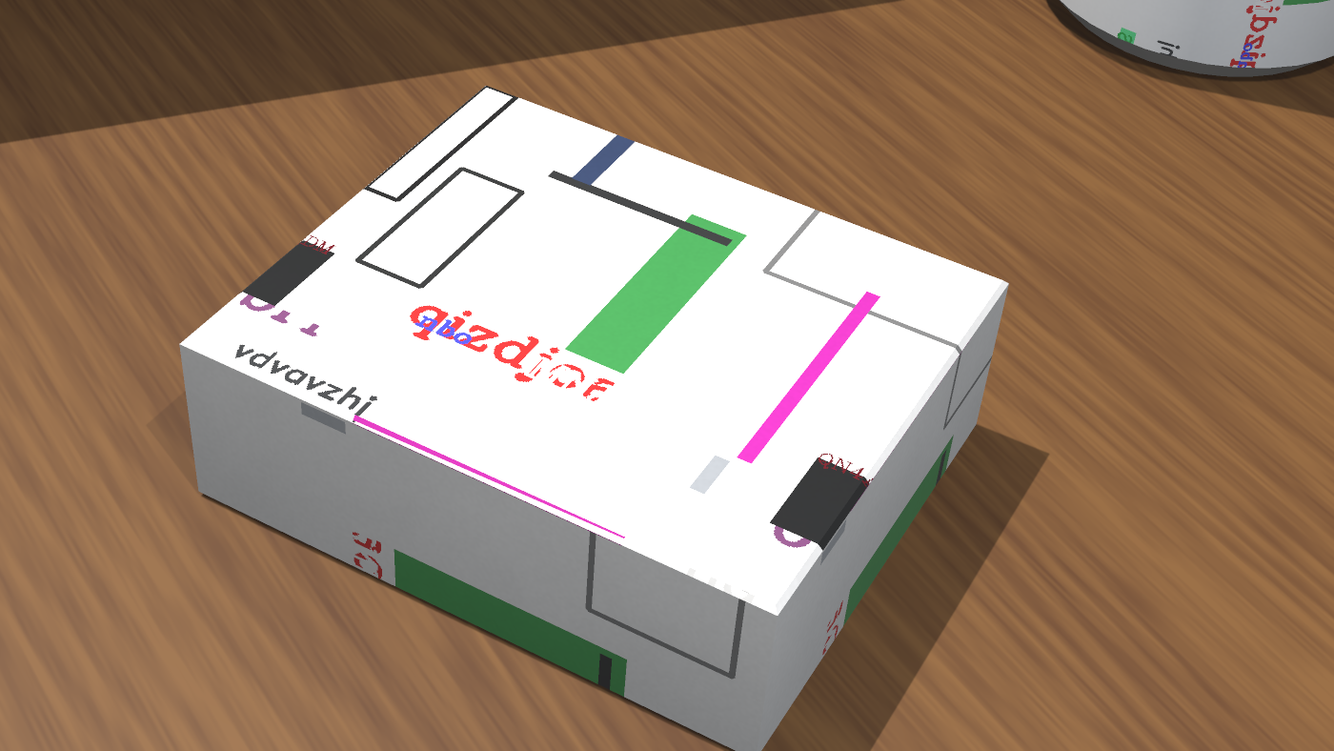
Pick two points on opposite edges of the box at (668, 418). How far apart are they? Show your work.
Actual span: about 9.8 cm
Endpoints: (301, 241), (904, 532)
Apparent span = sqrt((904 - 301)^2 + (532 - 241)^2) = 670 px
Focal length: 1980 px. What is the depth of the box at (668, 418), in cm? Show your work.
Distance from the camera = focal length * actual span / apparent span = 1980 * 9.8 / 670 = 29.0 cm
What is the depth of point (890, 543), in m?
0.290
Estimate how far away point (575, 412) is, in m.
0.268
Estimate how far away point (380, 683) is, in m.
0.270
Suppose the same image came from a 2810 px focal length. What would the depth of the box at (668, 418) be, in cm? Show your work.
Distance from the camera = focal length * actual span / apparent span = 2810 * 9.8 / 670 = 41.1 cm
